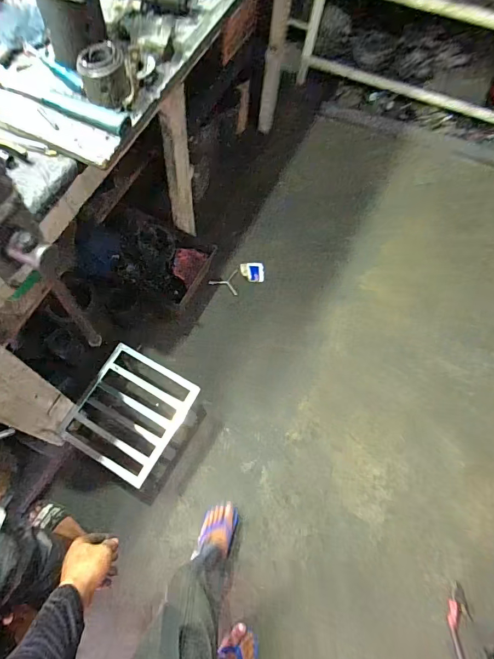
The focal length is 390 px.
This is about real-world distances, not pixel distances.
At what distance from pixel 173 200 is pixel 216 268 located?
395mm

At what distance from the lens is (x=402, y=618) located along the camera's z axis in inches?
48.71

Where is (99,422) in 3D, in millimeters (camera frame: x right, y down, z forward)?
(-467, 294, 1156)

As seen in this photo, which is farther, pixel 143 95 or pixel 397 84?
pixel 397 84

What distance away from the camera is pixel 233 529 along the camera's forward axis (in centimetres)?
122.3

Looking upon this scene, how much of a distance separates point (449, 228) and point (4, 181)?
2.007m

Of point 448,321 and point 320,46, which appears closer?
point 448,321

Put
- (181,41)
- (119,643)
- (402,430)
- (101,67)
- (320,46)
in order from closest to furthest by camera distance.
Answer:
(101,67) → (181,41) → (119,643) → (402,430) → (320,46)

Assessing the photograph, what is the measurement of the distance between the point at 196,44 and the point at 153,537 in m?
1.353

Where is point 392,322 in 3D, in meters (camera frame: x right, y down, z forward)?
(0.576, -0.023, 1.701)

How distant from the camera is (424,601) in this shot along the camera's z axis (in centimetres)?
125.9

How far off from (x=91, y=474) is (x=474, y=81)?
2.387 meters

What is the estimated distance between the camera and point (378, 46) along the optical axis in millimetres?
2083

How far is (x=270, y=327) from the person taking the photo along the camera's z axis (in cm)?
158.3

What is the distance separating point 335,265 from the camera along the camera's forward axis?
68.77 inches

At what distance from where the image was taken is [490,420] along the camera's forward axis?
1.566 metres

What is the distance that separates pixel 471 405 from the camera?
1576mm

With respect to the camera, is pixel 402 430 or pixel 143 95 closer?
pixel 143 95

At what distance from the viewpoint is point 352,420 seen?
4.775 ft

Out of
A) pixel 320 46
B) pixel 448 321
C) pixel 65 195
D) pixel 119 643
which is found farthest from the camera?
pixel 320 46

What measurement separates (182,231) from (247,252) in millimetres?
363

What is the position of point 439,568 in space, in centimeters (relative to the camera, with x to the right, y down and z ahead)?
(58.9, 75.6, 130.2)

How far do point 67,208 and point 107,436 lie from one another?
0.701 m
